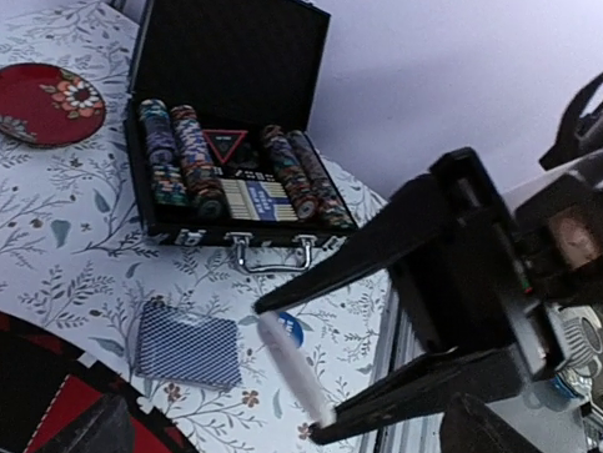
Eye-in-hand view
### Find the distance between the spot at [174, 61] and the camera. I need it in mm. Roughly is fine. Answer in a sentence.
Measured from the camera, the spot at [174, 61] is 511 mm away.

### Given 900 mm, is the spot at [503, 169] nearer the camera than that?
yes

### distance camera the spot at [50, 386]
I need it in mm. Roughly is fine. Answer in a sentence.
By my estimate, the spot at [50, 386] is 266 mm from the camera.

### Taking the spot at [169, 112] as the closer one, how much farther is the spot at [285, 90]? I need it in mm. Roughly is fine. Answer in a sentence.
The spot at [285, 90] is farther from the camera than the spot at [169, 112] by 115 mm.

